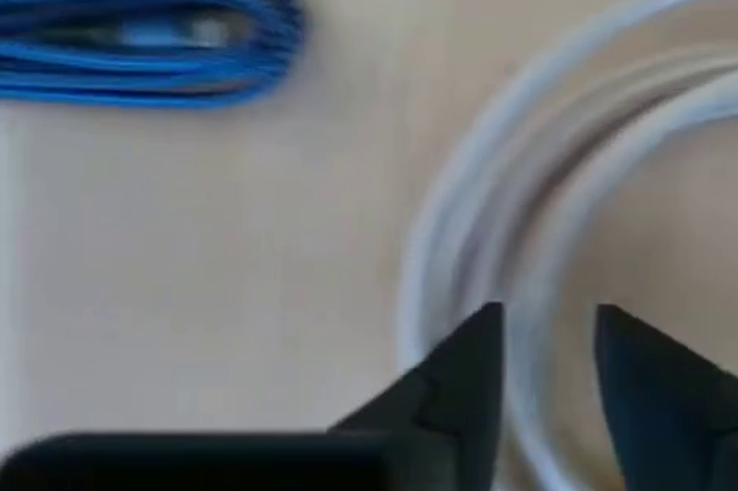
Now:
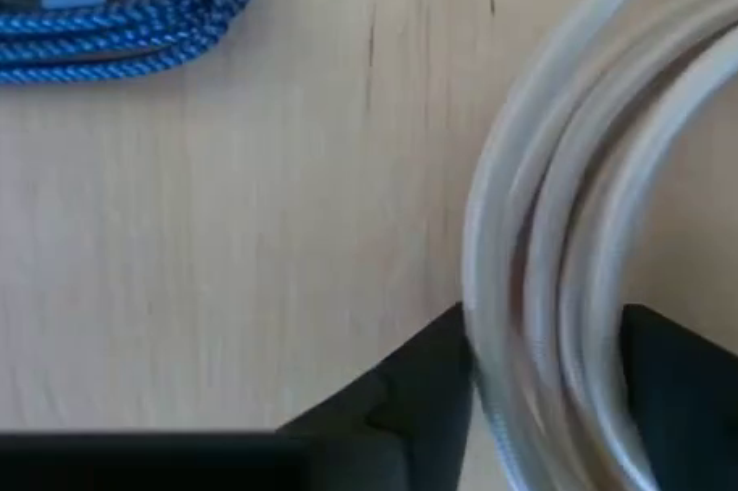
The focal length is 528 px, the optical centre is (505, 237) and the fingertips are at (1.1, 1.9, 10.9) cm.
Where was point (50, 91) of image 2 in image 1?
[124, 114]
